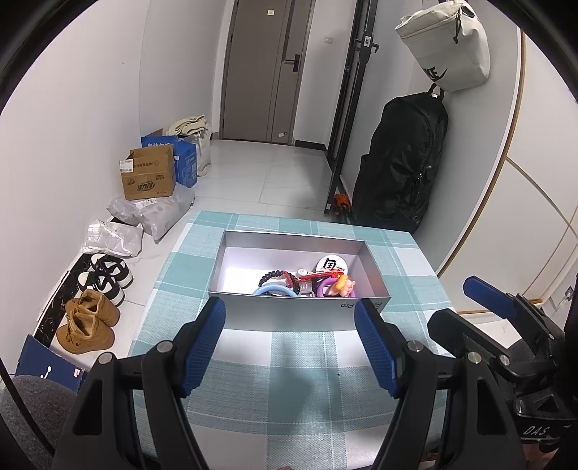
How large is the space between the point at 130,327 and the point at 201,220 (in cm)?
53.3

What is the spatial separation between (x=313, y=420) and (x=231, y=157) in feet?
6.446

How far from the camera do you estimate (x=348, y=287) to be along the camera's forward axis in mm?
259

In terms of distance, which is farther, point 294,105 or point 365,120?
point 294,105

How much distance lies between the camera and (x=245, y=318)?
0.210 metres

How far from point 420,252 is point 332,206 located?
0.868 m

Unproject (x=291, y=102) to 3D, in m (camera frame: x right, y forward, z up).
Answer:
(0.028, 2.010, 1.536)

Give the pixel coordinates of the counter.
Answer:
(300,398)

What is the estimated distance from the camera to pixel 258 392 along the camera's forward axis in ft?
0.572

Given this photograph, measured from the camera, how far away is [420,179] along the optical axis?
18.11 inches

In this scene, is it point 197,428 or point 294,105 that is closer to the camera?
point 197,428

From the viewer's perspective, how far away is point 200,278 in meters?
0.270

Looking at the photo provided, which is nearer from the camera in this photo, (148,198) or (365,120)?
(148,198)

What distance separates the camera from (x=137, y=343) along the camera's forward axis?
0.182m

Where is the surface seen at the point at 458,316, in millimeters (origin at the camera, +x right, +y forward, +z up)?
(84, 82, -34)

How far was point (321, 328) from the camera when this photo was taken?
0.232 m

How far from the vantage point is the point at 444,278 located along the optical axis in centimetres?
50.7

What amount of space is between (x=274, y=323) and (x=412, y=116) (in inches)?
21.33
